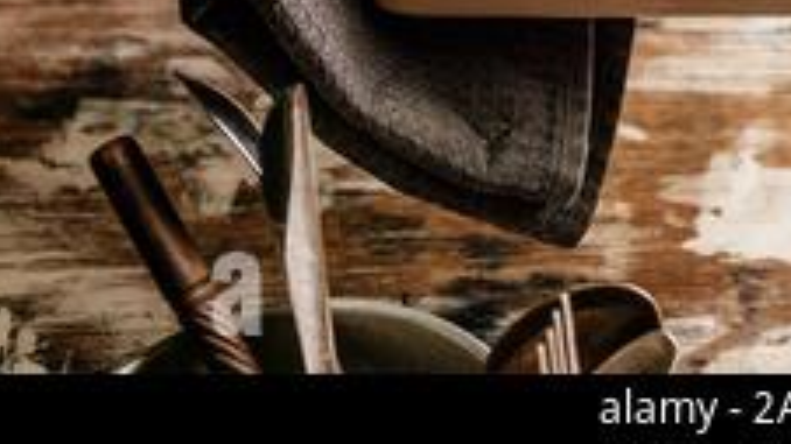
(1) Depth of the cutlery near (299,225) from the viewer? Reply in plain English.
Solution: From where the picture was taken, the cutlery near (299,225) is about 91.5cm away.
